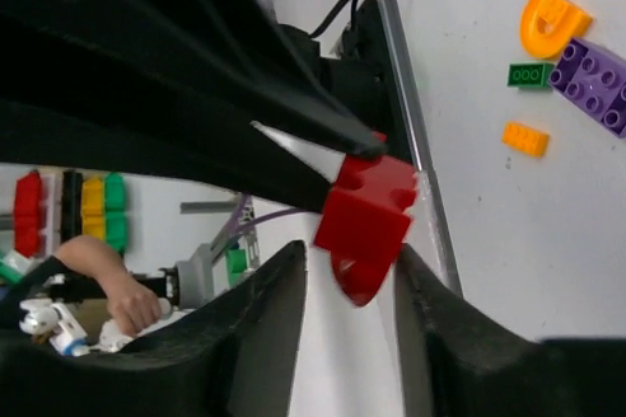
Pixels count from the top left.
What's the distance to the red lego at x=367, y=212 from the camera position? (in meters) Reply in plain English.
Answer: From where the picture was taken, the red lego at x=367, y=212 is about 0.114 m away.
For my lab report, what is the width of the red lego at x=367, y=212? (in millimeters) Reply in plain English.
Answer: The width of the red lego at x=367, y=212 is 20 mm.
